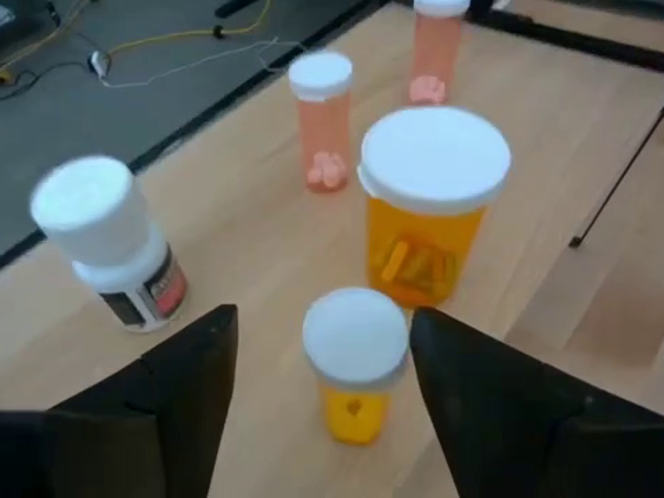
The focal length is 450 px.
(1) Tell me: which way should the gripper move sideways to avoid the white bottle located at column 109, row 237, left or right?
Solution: right
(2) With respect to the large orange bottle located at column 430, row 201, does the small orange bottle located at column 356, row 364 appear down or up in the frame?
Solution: down
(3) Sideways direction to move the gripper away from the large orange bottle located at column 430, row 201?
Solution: left
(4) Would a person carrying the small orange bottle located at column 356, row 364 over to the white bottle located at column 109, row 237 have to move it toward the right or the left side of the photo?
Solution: left
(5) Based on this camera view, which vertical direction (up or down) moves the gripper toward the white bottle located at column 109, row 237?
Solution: up
